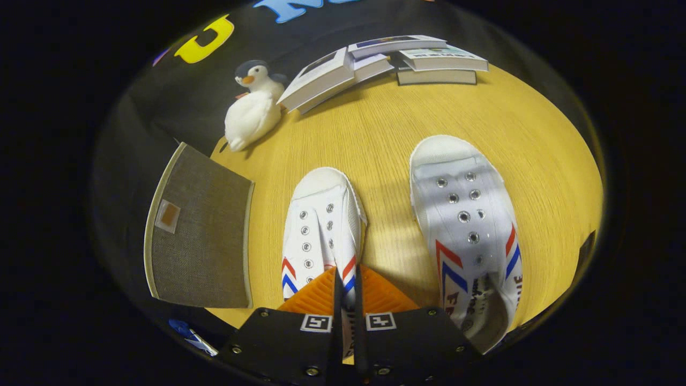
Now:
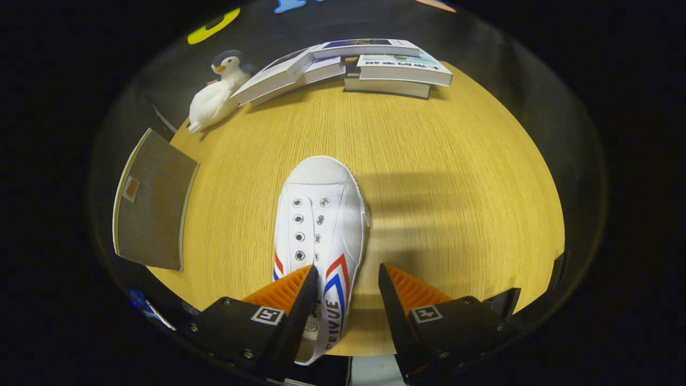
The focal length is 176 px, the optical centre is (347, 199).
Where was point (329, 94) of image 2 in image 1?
[386, 89]
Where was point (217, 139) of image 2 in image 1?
[270, 151]
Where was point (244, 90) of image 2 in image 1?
[289, 95]
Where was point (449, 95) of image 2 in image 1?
[487, 79]
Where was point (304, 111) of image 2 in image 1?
[370, 106]
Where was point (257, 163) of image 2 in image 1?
[341, 163]
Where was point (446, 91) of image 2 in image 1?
[483, 76]
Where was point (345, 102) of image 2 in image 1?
[408, 94]
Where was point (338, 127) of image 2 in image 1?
[419, 116]
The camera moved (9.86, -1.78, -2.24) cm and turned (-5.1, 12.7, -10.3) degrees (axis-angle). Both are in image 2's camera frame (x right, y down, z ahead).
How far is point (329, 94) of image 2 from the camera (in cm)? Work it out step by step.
In image 1: (386, 89)
Lens distortion: too large to triangulate
Depth by eye ≈ 28.7 cm
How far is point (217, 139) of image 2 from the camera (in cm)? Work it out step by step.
In image 1: (270, 151)
Lens distortion: too large to triangulate
Depth by eye ≈ 31.5 cm
